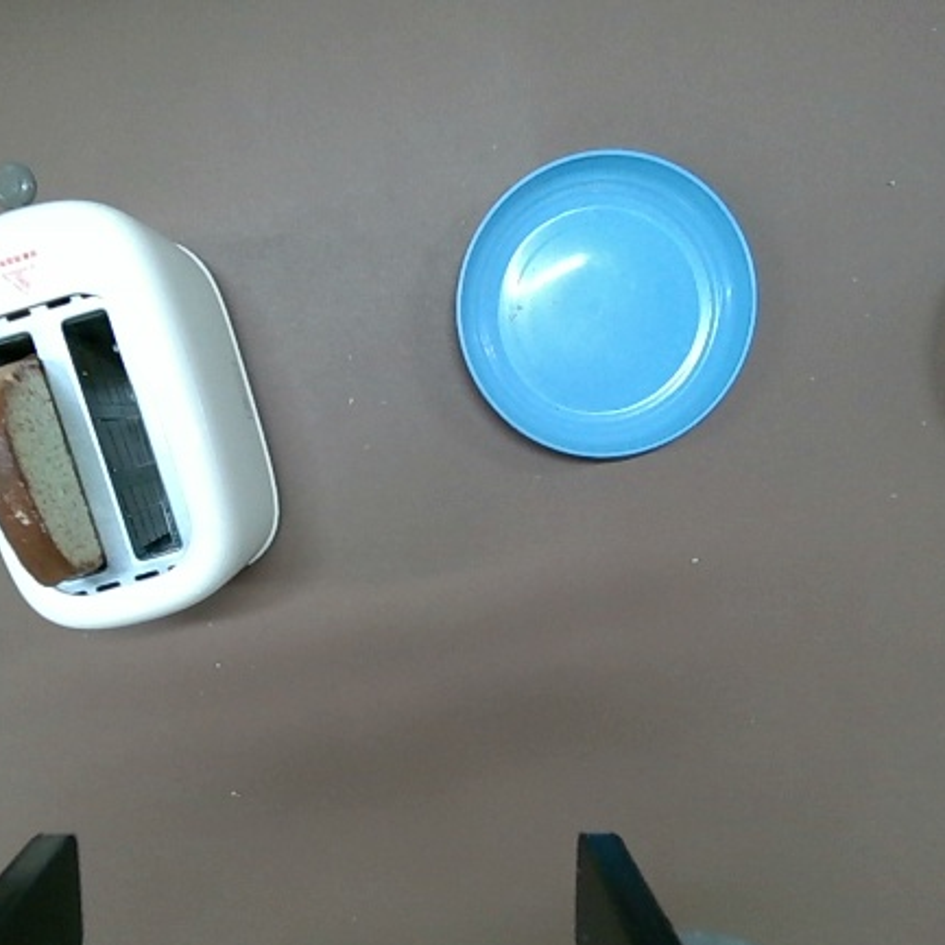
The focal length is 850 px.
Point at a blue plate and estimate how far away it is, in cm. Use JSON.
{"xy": [607, 300], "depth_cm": 57.2}
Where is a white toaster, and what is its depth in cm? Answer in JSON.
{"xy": [193, 435], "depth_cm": 43.7}
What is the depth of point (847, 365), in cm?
58.3
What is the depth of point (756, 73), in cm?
55.6
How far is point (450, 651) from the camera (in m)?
0.62
